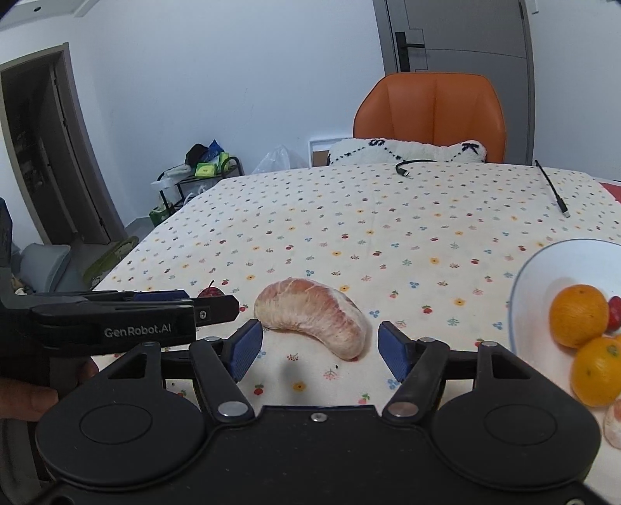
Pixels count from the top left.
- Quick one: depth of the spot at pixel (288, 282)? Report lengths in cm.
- 21.2 cm
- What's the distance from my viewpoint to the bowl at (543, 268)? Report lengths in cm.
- 15.3 cm
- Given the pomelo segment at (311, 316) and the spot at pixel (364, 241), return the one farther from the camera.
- The spot at pixel (364, 241)
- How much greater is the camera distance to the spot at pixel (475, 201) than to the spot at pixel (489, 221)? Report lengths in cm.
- 4.4 cm
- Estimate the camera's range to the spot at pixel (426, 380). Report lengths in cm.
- 6.8 cm
